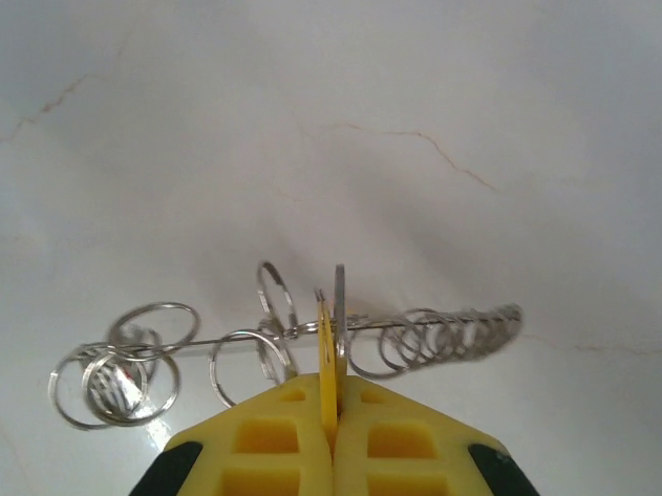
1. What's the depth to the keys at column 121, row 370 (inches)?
10.6 in, roughly.
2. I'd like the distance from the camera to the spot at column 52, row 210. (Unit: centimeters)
That's 30.5 cm.
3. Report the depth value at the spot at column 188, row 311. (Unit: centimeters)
28.3 cm from the camera.
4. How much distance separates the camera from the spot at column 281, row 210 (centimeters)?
29.7 cm from the camera.
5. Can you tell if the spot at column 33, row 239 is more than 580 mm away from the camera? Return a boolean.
false
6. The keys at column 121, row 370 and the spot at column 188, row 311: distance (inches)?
Approximately 2.2 in.
